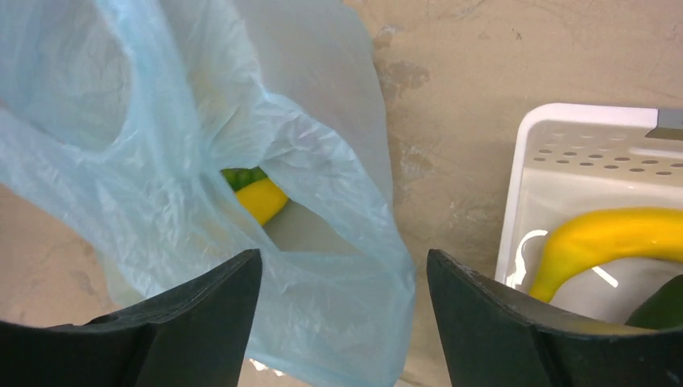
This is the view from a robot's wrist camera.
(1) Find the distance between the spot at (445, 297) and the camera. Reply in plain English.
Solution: 4.9 inches, roughly.
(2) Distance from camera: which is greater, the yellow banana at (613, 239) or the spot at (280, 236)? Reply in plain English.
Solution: The spot at (280, 236) is further.
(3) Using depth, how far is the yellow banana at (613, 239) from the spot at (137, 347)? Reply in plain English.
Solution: I get 9.9 inches.
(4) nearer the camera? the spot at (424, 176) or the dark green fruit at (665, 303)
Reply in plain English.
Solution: The nearer one is the dark green fruit at (665, 303).
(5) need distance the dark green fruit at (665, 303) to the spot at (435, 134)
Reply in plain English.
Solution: That's roughly 7.3 inches.
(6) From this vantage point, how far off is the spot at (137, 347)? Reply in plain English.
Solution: Around 2.4 inches.
